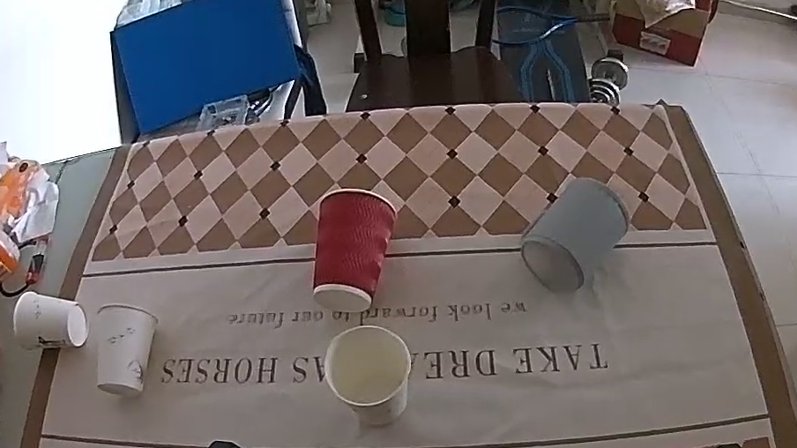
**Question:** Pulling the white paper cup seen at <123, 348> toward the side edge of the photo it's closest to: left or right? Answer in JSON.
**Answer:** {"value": "left"}

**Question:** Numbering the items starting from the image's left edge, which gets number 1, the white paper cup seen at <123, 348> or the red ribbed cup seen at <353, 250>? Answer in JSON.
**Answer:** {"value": "the white paper cup"}

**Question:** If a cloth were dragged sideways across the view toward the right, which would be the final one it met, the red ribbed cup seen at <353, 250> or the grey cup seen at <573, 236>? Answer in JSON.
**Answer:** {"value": "the grey cup"}

